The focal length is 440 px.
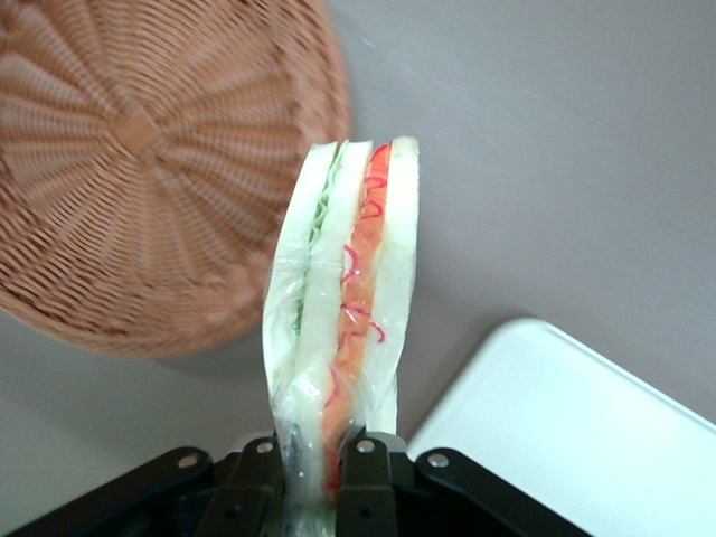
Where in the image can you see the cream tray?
(582, 436)

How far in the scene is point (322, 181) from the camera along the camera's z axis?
0.570 feet

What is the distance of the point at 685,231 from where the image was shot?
30.4 cm

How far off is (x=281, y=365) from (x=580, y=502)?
0.343 metres

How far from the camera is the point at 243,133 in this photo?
0.291 metres

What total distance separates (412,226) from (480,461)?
0.273 metres

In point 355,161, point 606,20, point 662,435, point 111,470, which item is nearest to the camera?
point 355,161

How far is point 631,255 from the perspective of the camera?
310mm

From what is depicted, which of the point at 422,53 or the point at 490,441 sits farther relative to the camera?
the point at 490,441

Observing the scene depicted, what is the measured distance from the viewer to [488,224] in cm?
31.1

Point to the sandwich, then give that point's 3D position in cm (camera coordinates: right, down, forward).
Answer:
(348, 281), at (-0.4, 0.2, 14.8)

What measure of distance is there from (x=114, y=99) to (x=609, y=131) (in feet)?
1.104

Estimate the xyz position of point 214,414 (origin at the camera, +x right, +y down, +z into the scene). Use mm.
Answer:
(-123, 118, 363)

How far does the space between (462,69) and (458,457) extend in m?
0.258

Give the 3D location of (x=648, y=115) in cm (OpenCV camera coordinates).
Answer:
(19.2, -10.6, 28.7)

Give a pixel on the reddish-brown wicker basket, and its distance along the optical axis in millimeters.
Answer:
(134, 168), 304 millimeters

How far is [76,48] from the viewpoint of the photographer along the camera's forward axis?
0.289 meters

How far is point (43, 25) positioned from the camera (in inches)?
11.25

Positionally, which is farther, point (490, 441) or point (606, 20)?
point (490, 441)

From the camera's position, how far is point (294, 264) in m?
0.155
